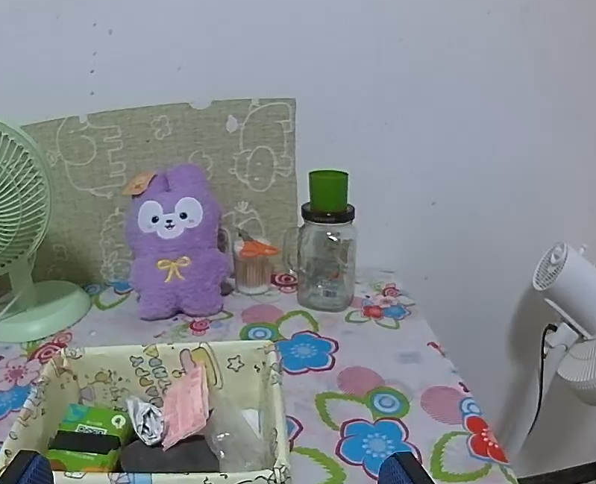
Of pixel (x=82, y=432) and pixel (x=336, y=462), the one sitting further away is pixel (x=336, y=462).
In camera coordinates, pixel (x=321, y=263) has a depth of 24 inches.
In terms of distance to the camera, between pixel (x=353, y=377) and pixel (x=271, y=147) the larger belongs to pixel (x=271, y=147).
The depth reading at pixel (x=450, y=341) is 34 inches.
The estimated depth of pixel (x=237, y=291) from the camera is 27 inches.
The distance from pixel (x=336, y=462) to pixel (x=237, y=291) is 14 inches.
